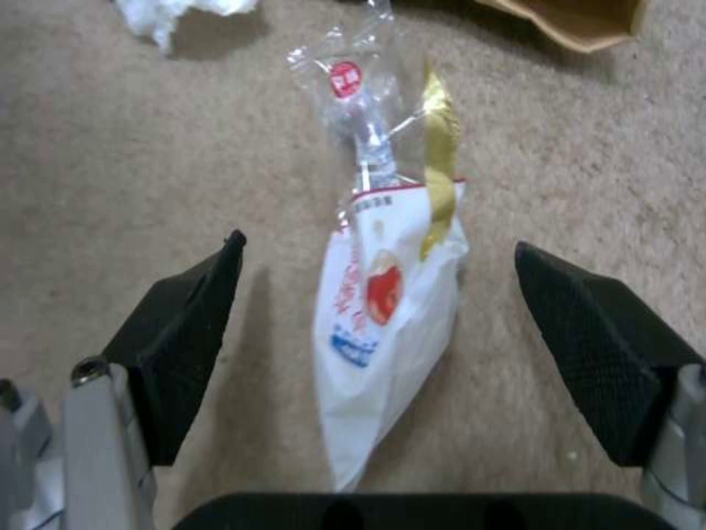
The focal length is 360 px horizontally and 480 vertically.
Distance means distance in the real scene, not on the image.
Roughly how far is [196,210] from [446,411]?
0.114m

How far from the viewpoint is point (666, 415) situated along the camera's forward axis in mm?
75

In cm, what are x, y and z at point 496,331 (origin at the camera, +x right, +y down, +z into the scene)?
(5.3, 1.8, 13.1)

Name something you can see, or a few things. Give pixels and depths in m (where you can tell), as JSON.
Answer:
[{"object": "floor", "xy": [148, 162], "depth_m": 0.155}, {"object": "clear-and-white wrapper", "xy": [383, 294]}]

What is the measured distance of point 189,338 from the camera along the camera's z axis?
0.091m

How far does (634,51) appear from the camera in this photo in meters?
0.172

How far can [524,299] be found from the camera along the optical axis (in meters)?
0.135

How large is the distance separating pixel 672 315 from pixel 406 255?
0.105 m

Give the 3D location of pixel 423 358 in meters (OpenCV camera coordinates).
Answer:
(0.021, 0.021, 0.109)

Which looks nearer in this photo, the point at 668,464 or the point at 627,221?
the point at 668,464

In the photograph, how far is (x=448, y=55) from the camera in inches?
6.82

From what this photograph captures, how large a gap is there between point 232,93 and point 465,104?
108 millimetres

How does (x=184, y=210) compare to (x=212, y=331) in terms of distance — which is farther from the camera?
(x=184, y=210)

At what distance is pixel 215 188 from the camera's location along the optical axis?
0.151 metres

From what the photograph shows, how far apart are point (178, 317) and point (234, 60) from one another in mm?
121

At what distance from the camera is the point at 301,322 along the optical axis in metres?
0.133

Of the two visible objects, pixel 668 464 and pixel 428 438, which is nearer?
pixel 668 464

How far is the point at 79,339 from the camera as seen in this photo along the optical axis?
13.1 centimetres
